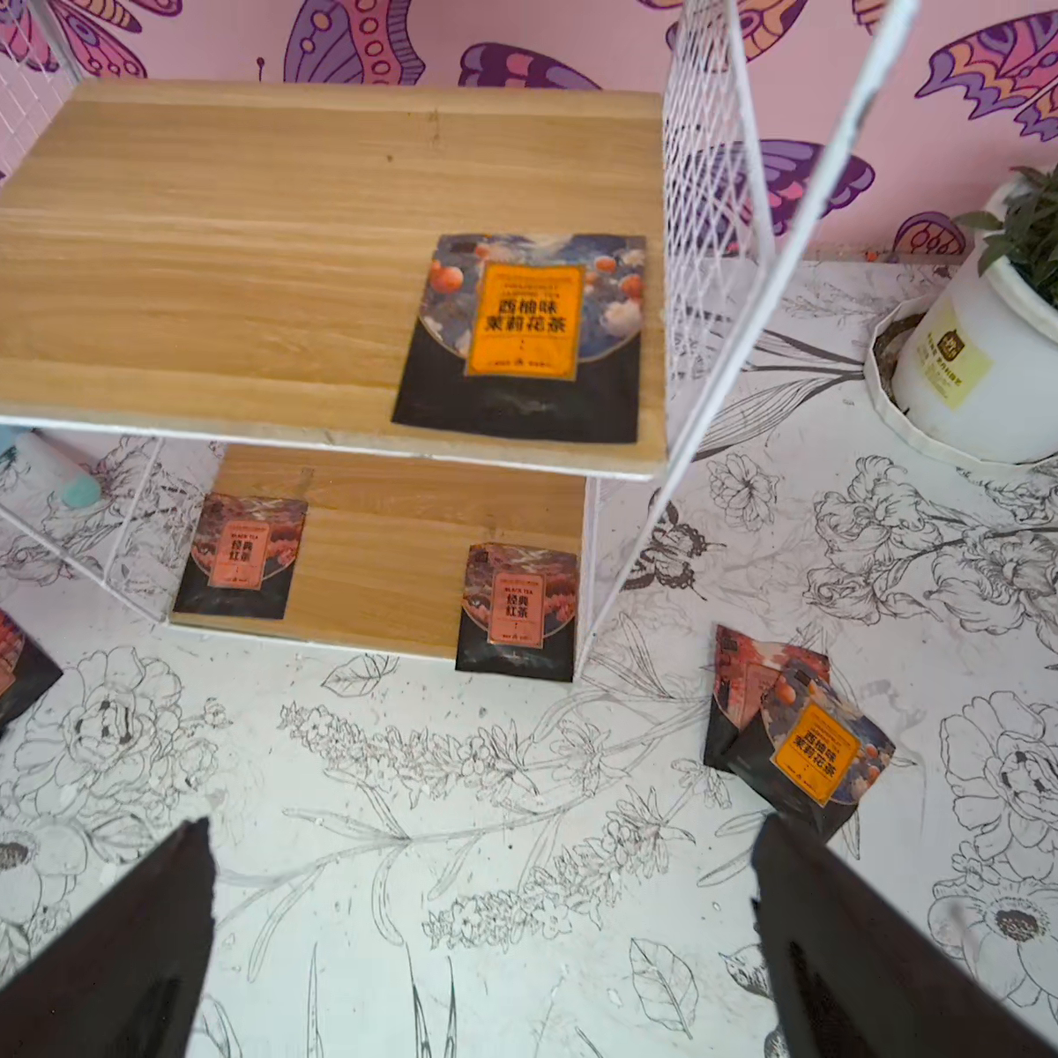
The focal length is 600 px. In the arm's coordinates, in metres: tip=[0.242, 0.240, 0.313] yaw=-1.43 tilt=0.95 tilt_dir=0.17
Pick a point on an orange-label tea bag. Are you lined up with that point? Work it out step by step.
Orange-label tea bag: at (243, 545)
Where the gripper would land, going straight down: (509, 859)
Error right in the image ≈ -0.192 m
Error up in the image ≈ 0.191 m
Image right, in the arm's axes = (cos(yaw), sin(yaw)) = (cos(-1.43), sin(-1.43)) = (0.140, -0.990)
Image up, in the arm's axes = (-sin(yaw), cos(yaw)) = (0.990, 0.140)
Move = error right · image right + error up · image up = -0.192 · (0.140, -0.990) + 0.191 · (0.990, 0.140) = (0.162, 0.217) m
Target = tip + move = (0.242, 0.240) + (0.162, 0.217) = (0.404, 0.457) m
Distance to move = √(0.162² + 0.217²) = 0.271 m
Lined up (within 0.02 m)? 0.271 ≥ 0.02, so no
